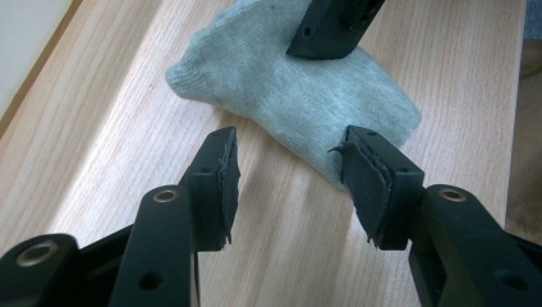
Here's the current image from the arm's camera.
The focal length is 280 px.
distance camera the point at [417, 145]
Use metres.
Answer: 0.116 metres
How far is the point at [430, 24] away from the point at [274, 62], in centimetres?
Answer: 8.2 centimetres
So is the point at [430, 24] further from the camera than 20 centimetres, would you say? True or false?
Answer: false
